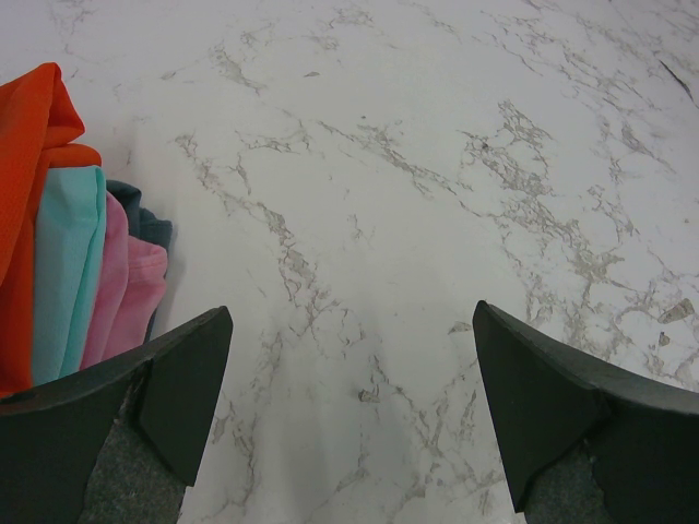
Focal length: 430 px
<question>How far must the arm move sideways so the gripper is aligned with the teal shirt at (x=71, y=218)?</question>
<answer>left 0.117 metres</answer>
<question>How far do I need to slide sideways to line up with the marble?</question>
<answer>right 0.010 metres</answer>
<question>how far away is the marble from the camera in this shot</question>
<answer>0.286 metres</answer>
<question>remaining end effector advance to the teal shirt?</question>
<answer>0.047 metres</answer>
